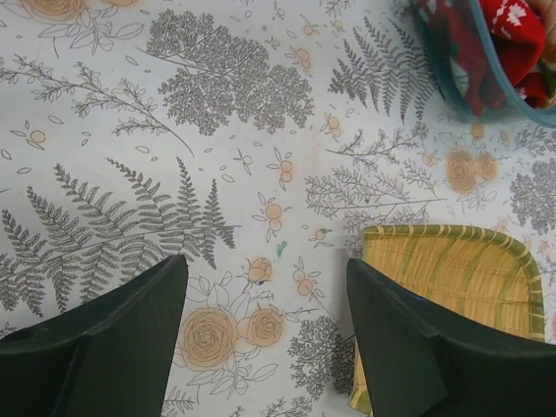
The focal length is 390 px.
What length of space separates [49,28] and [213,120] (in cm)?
11.2

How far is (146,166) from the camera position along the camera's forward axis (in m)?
0.25

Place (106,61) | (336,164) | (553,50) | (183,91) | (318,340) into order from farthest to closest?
(553,50), (336,164), (318,340), (183,91), (106,61)

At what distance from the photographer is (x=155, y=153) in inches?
9.83

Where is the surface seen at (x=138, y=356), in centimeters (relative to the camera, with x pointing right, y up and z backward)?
(-3.6, -3.8, -9.6)

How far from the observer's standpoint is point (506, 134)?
0.43m

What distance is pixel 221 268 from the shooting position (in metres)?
0.26

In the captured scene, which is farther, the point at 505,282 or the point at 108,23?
the point at 505,282

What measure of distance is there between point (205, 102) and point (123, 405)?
22.0 cm

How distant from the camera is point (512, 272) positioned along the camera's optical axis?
359mm

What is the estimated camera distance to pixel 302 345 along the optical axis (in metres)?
0.28

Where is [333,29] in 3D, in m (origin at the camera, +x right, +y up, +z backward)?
(0.047, 0.153, -0.333)

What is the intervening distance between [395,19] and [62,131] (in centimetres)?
30.9

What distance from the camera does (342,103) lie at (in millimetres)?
327

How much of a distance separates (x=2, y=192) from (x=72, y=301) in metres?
0.07

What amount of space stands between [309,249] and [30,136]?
19.6 centimetres

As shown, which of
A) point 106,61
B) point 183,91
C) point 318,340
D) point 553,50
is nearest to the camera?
point 106,61

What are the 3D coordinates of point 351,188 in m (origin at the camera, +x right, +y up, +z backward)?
(0.060, 0.016, -0.319)

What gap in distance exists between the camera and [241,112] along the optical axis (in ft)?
0.93

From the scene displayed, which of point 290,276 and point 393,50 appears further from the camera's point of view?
point 393,50

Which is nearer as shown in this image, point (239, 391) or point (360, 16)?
point (239, 391)

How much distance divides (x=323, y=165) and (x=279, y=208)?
5.3cm

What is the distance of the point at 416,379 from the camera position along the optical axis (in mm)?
75
